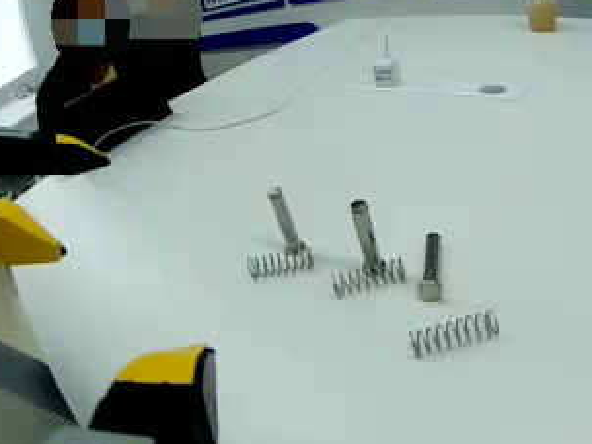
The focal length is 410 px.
What's the distance to pixel <480, 429> from the camera position in centimeters? Round it. I'd say 18 cm.
Which is at less depth: pixel <226, 230> or pixel <390, 300>? Pixel <390, 300> is closer.
What's the distance from my viewpoint to pixel <234, 318> in centimeters? Round it. 30 cm from the camera.
